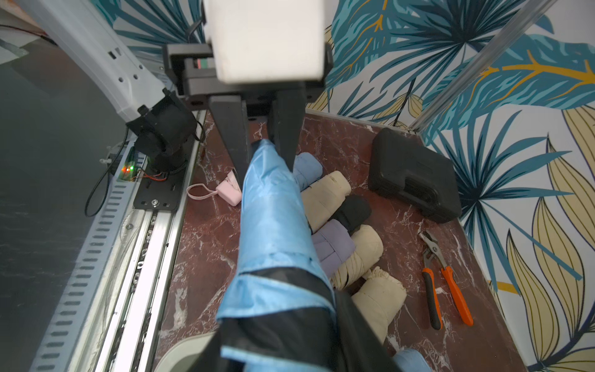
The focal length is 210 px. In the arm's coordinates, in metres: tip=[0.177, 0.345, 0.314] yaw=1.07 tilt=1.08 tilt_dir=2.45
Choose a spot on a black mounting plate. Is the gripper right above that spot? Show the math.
Black mounting plate: pixel (157, 193)
Spot straight below the gripper: (293, 302)
Offset right in the picture ≈ -0.165 m
Offset up in the picture ≈ 0.189 m
Picture right, in the arm's axes = (cos(yaw), sin(yaw)) = (cos(1.07), sin(1.07)) = (0.480, 0.877)
Picture up, in the arm's axes = (-sin(yaw), cos(yaw)) = (-0.877, 0.480)
Move = offset right × picture right + offset up × picture up = -0.165 × (0.480, 0.877) + 0.189 × (-0.877, 0.480) = (-0.245, -0.054) m
Goal = tip + move = (0.177, 0.345) + (-0.245, -0.054) = (-0.068, 0.291) m
Length of the move = √((-0.245)² + (-0.054)²) = 0.251 m
Lined up (within 0.02 m)? 0.251 ≥ 0.02, so no
